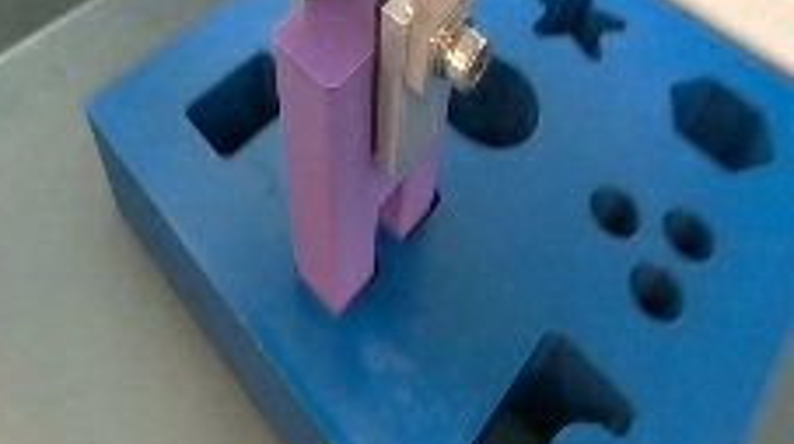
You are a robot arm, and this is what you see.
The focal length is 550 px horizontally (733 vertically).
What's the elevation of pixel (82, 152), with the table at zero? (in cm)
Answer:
approx. 0.0 cm
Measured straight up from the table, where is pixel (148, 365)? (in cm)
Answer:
approx. 0.0 cm
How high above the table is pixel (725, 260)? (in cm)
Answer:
approx. 4.9 cm
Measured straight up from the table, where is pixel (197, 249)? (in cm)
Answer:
approx. 4.9 cm
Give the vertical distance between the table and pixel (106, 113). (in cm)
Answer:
approx. 4.9 cm
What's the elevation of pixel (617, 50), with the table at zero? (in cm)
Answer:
approx. 4.9 cm
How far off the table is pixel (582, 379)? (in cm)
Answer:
approx. 3.9 cm
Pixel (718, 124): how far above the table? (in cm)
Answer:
approx. 3.6 cm
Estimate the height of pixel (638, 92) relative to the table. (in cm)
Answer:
approx. 4.9 cm
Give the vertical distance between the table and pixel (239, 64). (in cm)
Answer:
approx. 5.0 cm
